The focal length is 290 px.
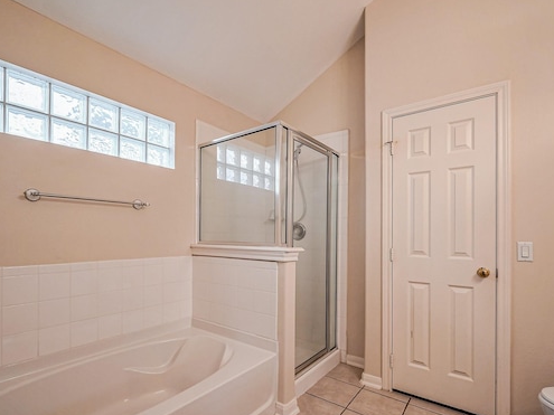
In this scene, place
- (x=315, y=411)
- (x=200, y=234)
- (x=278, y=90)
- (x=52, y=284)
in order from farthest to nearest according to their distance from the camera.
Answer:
(x=278, y=90) > (x=200, y=234) > (x=315, y=411) > (x=52, y=284)

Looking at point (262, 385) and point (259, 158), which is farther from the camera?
point (259, 158)

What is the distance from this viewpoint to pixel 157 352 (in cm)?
187

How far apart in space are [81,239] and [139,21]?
4.50 feet

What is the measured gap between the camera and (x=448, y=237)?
6.37ft

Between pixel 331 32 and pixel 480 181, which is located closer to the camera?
pixel 480 181

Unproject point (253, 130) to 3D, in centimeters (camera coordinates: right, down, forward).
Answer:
(-18, -56, 212)

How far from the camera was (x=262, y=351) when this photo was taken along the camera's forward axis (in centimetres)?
181

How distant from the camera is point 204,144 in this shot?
2344 millimetres

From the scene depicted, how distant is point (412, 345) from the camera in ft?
6.67

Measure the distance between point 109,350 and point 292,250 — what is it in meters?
1.29

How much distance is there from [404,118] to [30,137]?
2.33m

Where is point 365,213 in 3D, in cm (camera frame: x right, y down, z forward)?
(72, 5, 241)

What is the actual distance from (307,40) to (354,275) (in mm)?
2020

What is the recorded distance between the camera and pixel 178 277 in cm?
217

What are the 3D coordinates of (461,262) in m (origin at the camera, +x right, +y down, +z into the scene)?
(1.17, 0.35, 1.89)

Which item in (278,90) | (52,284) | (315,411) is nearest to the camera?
(52,284)

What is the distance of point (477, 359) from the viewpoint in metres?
1.82

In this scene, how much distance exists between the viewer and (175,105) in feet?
7.25

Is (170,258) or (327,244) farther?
(327,244)

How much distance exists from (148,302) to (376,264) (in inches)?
65.5

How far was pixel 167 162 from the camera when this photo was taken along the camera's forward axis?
7.16 feet

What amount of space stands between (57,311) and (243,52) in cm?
215
